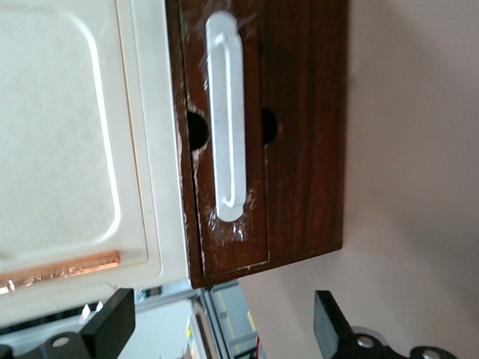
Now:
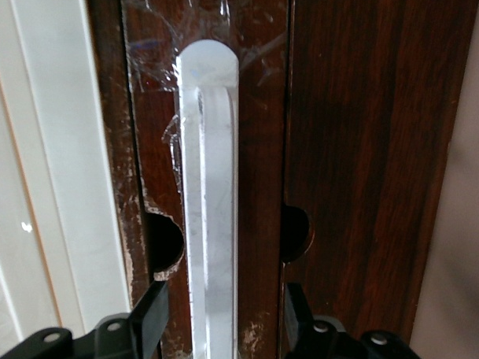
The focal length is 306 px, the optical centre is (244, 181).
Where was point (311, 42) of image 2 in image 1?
[270, 16]
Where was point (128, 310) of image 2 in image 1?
[178, 175]
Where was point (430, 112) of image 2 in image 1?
[334, 57]
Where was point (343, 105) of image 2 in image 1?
[289, 51]
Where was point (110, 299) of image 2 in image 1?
[167, 167]
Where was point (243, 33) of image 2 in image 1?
[237, 10]
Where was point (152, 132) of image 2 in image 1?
[192, 62]
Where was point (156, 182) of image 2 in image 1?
[195, 91]
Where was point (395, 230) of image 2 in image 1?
[325, 127]
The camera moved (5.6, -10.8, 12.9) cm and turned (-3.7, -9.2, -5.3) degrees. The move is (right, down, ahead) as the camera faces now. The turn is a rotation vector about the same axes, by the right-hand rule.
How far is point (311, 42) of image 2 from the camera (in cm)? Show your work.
Same point in image 1: (270, 16)
Lens distortion: small
Corrected for the turn = (270, 16) rotated by (3.7, 9.2, 5.3) degrees = (340, -11)
Disparity in y = -11 - 42 = -53 px
Pixels from centre = -11 - 181 = -192 px
Depth = (focal length * move down - pixels from centre * move ahead) / disparity = (306 * (-10.8) - (-192) * 12.9) / (-53) = (-3304.8 - (-2476.8)) / (-53) = -828 / (-53) = 15.6 cm
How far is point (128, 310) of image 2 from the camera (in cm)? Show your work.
Same point in image 1: (178, 175)
Lens distortion: small
Corrected for the turn = (178, 175) rotated by (3.7, 9.2, 5.3) degrees = (230, 152)
Disparity in y = 152 - 310 = -158 px
Pixels from centre = 152 - 181 = -29 px
Depth = (focal length * move down - pixels from centre * move ahead) / disparity = (306 * (-10.8) - (-29) * 12.9) / (-158) = (-3304.8 - (-374.1)) / (-158) = -2930.7 / (-158) = 18.5 cm
